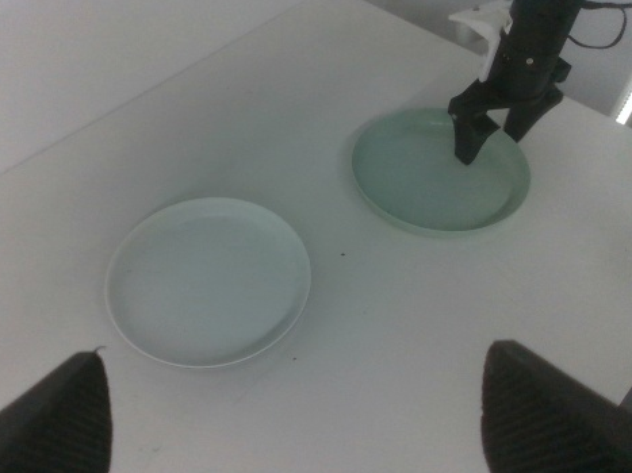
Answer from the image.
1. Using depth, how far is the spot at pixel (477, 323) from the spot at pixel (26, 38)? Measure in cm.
52.2 centimetres
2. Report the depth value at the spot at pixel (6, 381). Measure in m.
0.517 metres
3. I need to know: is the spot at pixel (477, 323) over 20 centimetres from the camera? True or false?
True
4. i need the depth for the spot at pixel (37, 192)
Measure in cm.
66.2 centimetres
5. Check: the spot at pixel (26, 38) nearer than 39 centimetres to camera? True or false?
False
